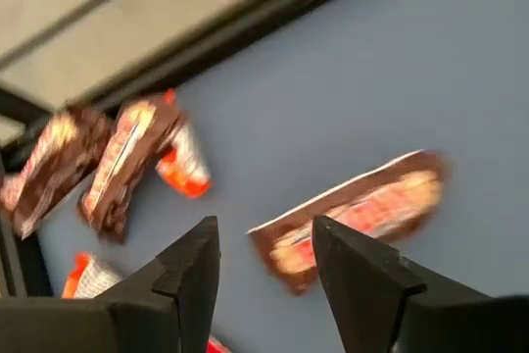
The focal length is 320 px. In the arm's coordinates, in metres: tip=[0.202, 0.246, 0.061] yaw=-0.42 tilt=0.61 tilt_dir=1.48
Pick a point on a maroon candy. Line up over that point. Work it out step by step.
Maroon candy: pixel (355, 218)
Where the gripper would land: (276, 239)
Offset right in the image ≈ 0.035 m
Offset up in the image ≈ 0.009 m
Image right, in the arm's axes = (cos(yaw), sin(yaw)) = (cos(-0.42), sin(-0.42)) = (0.913, -0.408)
Image up, in the arm's axes = (-sin(yaw), cos(yaw)) = (0.408, 0.913)
Move = offset right × image right + offset up × image up = 0.035 × (0.913, -0.408) + 0.009 × (0.408, 0.913) = (0.036, -0.006) m
Goal = tip + move = (0.202, 0.246) + (0.036, -0.006) = (0.238, 0.240) m
Length of the move = √(0.036² + (-0.006)²) = 0.036 m
Lined up to begin with (within 0.02 m)? 0.036 ≥ 0.02, so no
